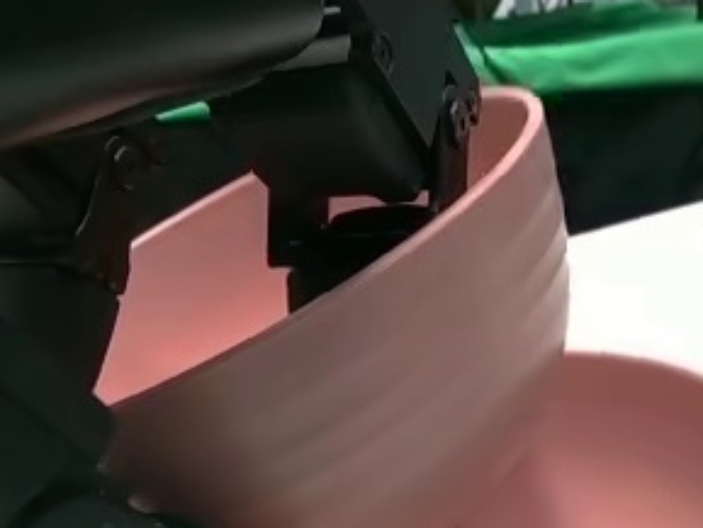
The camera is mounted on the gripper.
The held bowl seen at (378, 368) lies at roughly 125 mm from the camera.
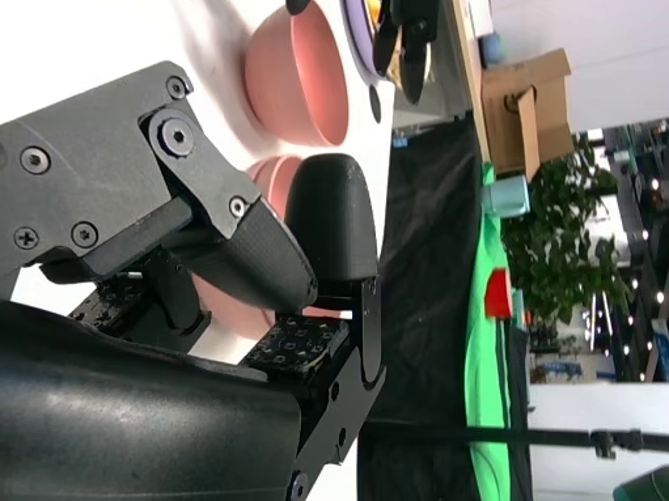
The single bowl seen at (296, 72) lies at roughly 362 mm from the camera.
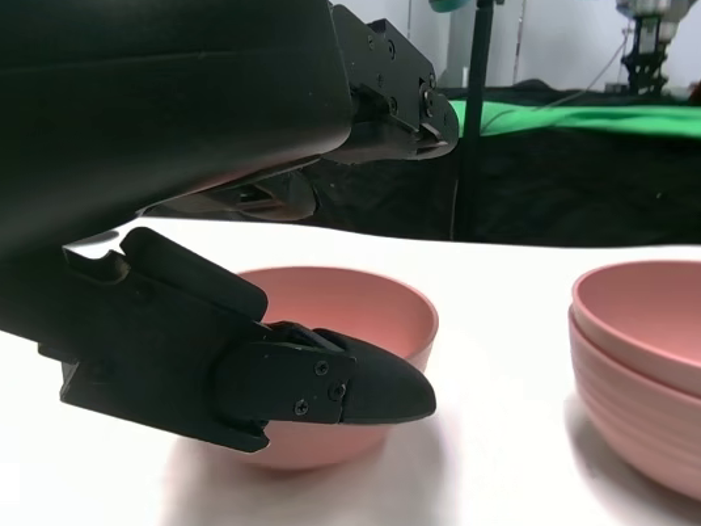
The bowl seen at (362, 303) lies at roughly 263 mm from the camera.
